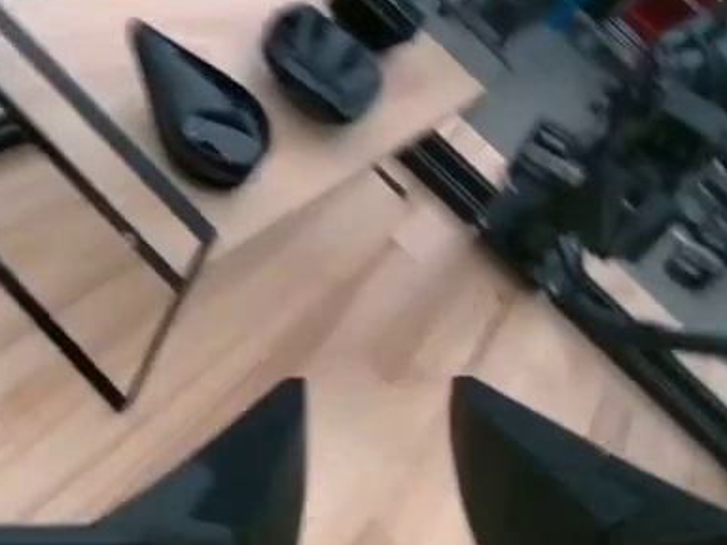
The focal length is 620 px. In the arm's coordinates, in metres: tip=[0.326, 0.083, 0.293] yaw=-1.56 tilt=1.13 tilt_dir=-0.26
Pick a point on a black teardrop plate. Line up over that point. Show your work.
Black teardrop plate: at (211, 116)
Spot straight below the gripper: below the picture
Error right in the picture: about -0.023 m
Error up in the picture: about 0.221 m
Picture right, in the arm's axes = (cos(yaw), sin(yaw)) = (cos(-1.56), sin(-1.56)) = (0.011, -1.000)
Picture up, in the arm's axes = (-sin(yaw), cos(yaw)) = (1.000, 0.011)
Move = error right * picture right + error up * picture up = -0.023 * (0.011, -1.000) + 0.221 * (1.000, 0.011) = (0.221, 0.025) m
Target = tip + move = (0.326, 0.083) + (0.221, 0.025) = (0.547, 0.108) m
Distance to move = sqrt(0.221^2 + 0.025^2) = 0.222 m
Already lined up (within 0.02 m)? 0.222 >= 0.02, so no
